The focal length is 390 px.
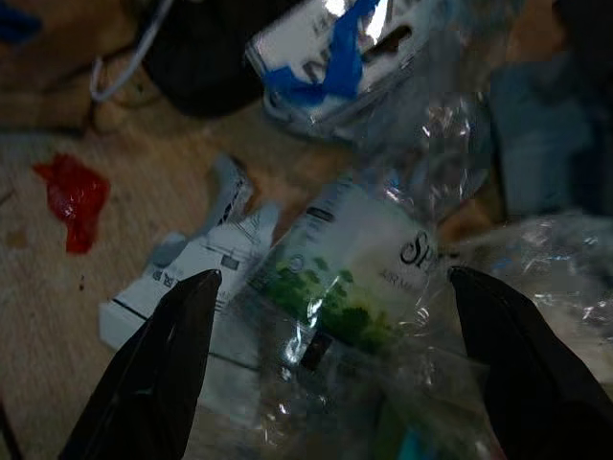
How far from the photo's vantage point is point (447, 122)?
0.537 ft

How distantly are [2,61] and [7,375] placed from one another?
0.203m

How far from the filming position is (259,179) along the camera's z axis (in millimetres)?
198

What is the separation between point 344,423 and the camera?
0.449 feet

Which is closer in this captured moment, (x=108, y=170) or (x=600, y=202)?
(x=600, y=202)

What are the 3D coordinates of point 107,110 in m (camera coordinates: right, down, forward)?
(-0.120, -0.069, 0.233)

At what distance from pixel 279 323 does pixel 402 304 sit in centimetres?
4.3

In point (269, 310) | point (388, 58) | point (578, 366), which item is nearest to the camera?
point (578, 366)

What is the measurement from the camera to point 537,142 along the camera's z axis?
157mm

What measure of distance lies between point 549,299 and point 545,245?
0.84 inches

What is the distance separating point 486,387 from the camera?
8.4 cm

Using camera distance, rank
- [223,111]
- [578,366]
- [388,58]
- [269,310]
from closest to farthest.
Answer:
[578,366] → [269,310] → [388,58] → [223,111]

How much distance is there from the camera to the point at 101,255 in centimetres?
20.4

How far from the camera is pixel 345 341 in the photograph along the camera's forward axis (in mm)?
129

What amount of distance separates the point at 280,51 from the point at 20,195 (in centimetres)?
18.0

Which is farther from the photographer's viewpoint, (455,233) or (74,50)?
(74,50)

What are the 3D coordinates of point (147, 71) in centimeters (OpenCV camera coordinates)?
(-8.8, -8.5, 21.2)

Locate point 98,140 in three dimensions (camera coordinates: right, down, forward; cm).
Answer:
(-12.4, -5.0, 22.8)

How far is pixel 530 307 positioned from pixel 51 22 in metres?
0.335

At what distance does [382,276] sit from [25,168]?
0.754ft

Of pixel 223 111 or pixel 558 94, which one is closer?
pixel 558 94

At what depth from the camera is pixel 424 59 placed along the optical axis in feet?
0.563

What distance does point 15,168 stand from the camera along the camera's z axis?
0.237 metres
